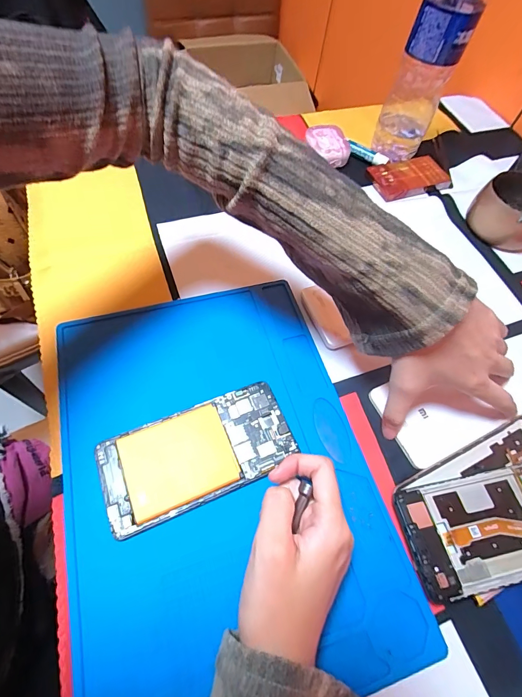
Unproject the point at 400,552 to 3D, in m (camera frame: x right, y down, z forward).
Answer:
(0.102, 0.149, 0.263)

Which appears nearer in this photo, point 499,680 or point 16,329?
point 499,680

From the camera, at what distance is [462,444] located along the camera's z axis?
30.4 centimetres

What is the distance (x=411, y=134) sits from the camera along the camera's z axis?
0.48m

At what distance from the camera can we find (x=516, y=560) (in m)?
0.26

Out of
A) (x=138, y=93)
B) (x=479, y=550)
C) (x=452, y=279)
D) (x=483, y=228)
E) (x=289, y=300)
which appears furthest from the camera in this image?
(x=483, y=228)

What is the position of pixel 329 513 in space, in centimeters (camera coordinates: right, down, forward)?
(4.1, 9.8, 21.2)

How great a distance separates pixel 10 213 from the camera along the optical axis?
1.643 feet

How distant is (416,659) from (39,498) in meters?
0.39

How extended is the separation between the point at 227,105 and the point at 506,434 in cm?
34.0

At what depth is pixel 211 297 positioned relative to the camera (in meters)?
0.35

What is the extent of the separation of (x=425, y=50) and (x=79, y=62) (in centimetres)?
38.4

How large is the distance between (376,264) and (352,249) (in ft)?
0.06

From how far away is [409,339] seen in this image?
24.6 centimetres

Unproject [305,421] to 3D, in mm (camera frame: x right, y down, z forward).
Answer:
(38, 63, 304)

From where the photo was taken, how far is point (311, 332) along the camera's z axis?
0.35 meters

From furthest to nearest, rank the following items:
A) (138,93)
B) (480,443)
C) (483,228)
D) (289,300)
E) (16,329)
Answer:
(16,329)
(483,228)
(289,300)
(480,443)
(138,93)

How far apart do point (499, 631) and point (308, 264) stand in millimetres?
284

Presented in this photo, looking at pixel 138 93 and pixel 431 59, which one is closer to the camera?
pixel 138 93

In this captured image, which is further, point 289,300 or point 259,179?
point 289,300

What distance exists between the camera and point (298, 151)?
0.22m

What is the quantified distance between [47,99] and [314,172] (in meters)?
0.15

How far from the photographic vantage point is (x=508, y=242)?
0.43m
